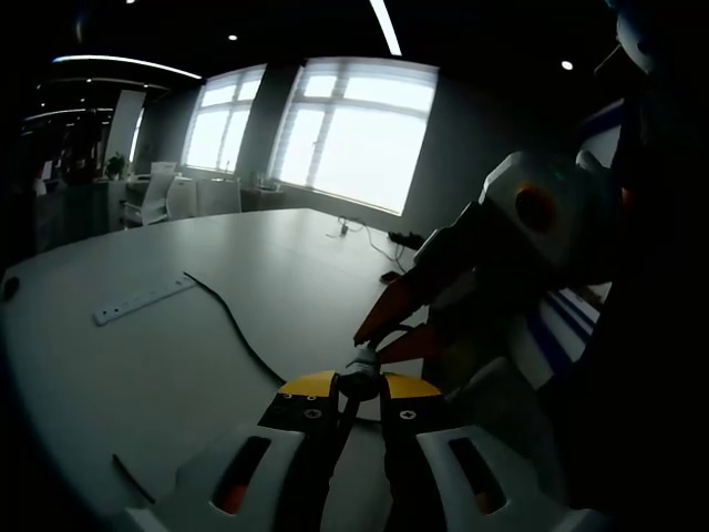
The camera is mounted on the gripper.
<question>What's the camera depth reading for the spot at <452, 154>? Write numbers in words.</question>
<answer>one hundred ninety-four centimetres</answer>
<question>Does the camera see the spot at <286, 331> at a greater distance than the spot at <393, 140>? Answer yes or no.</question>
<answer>no</answer>
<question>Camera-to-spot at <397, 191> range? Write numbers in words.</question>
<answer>two hundred thirty-four centimetres</answer>
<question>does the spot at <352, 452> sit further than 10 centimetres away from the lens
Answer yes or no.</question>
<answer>yes</answer>
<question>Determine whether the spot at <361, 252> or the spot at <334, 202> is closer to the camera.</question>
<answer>the spot at <361, 252></answer>
